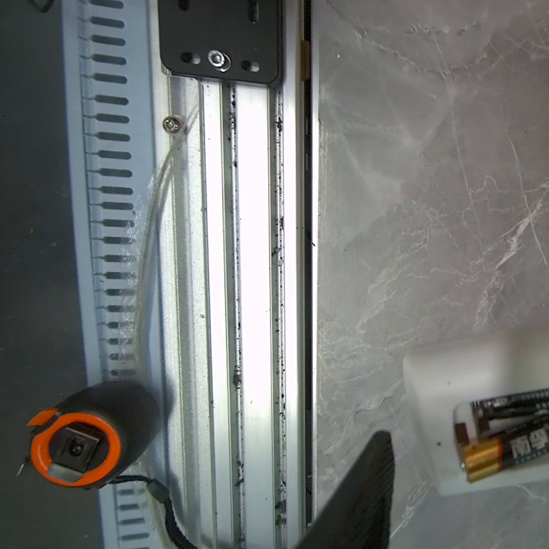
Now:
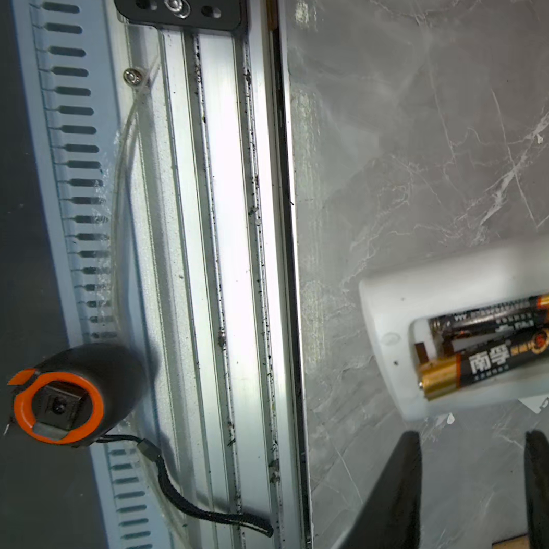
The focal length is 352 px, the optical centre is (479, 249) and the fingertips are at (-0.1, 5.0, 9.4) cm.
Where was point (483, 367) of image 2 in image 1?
[524, 451]
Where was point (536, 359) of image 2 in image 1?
out of view
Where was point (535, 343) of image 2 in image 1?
out of view
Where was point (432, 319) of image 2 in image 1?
[475, 402]
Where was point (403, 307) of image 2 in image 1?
[448, 391]
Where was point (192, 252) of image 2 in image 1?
[215, 292]
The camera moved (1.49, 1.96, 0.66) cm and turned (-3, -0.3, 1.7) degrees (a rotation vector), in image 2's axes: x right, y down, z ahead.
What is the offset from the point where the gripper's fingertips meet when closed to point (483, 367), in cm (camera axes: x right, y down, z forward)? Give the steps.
In image 1: (524, 451)
Lens distortion: small
With the camera's turn undone = (524, 451) rotated by (3, 0.3, -1.7) degrees = (530, 426)
Disparity in y = 426 - 367 = 59 px
Pixels from centre = 426 - 249 = 177 px
Depth = (focal length · move down - pixels from centre · move ahead) / disparity = (352 · 1.96 - 177 · 0.66) / 59 = (689.92 - 116.82) / 59 = 573.1 / 59 = 9.7 cm
Right of the camera ≈ 0.1 cm
Down from the camera ≈ 3.0 cm
From the fingertips = (right, down, depth) - fingertips = (0.1, 3.0, 9.7) - (-0.1, 5.0, 9.4) = (0.2, -2.0, 0.3) cm
Between the fingers? maybe
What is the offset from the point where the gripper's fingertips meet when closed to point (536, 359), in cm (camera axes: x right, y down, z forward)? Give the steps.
In image 1: out of view, so can't triangulate
Depth by eye ≈ 10.7 cm
Right of the camera ≈ 1.7 cm
Down from the camera ≈ 3.1 cm
From the fingertips = (right, down, depth) - fingertips = (1.7, 3.1, 10.7) - (-0.1, 5.0, 9.4) = (1.8, -1.9, 1.3) cm
Between the fingers? no
